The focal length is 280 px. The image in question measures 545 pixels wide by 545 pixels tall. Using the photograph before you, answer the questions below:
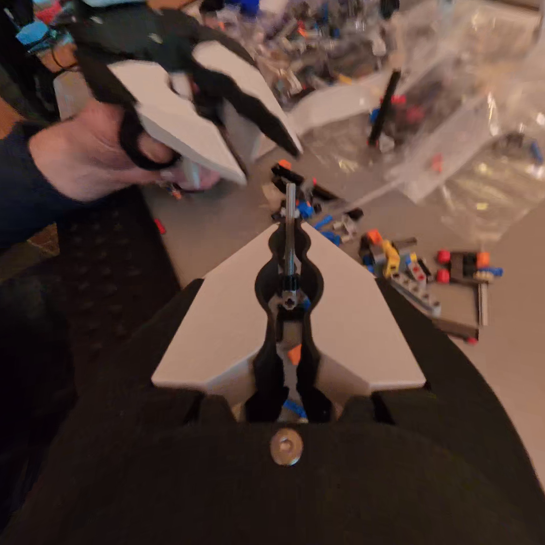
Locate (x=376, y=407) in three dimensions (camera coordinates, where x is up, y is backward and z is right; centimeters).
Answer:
(-2.8, -6.2, 2.3)

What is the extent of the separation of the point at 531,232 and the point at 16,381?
1.742 feet

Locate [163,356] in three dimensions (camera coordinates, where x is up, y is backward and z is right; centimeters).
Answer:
(-2.0, -7.3, -2.6)

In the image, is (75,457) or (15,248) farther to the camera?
(15,248)

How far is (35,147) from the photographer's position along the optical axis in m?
0.256

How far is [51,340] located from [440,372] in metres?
0.479

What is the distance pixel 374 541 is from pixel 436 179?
26.3 cm

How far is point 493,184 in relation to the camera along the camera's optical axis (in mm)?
218

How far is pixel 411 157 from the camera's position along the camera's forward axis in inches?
9.77

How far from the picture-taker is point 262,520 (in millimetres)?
45

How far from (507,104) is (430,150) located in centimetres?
7.5

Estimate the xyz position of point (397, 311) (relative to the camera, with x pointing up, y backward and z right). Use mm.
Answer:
(-11, -81, 37)

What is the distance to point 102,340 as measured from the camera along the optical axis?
9.39 inches

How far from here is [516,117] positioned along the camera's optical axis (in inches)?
8.78

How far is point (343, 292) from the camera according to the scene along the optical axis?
8.9 centimetres

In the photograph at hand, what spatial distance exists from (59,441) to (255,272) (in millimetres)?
61

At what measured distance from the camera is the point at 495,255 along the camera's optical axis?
0.647 feet

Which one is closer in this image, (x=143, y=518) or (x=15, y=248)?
(x=143, y=518)

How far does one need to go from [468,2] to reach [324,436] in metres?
0.534

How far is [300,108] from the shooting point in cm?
27.4
